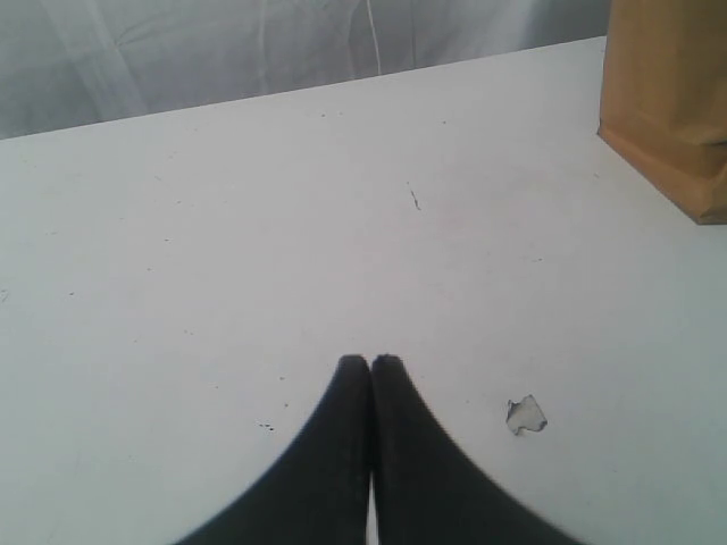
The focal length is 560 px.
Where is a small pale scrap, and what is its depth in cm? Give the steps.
Pixel: (526, 414)
Opposite edges: (506, 421), (540, 411)
Span in the image = √((540 - 506)² + (421 - 411)²) = 35 px
Real span ≈ 1.9 cm
Distance from the camera = focal length · real span / span in the image = 560 · 1.9 / 35 = 30.4 cm
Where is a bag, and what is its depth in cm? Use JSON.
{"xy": [665, 68], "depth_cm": 36.5}
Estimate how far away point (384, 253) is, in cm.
41.0
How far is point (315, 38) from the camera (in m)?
0.73
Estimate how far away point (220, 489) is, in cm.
28.2
